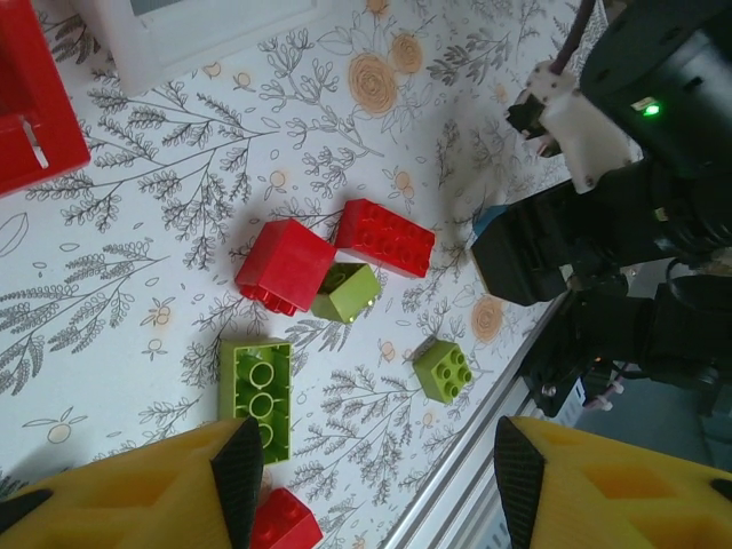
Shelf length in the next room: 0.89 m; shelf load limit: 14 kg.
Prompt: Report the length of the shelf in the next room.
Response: The shelf in the next room is 0.89 m long.

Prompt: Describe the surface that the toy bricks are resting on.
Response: They are on a white surface printed with grey leafy sprigs and orange round shapes.

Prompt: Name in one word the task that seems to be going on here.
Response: Sorting

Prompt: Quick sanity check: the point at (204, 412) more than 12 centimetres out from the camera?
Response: yes

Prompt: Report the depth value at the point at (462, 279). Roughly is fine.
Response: Its depth is about 35 centimetres.

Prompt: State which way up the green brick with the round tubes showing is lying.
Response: It is lying upside down, with its hollow underside facing up.

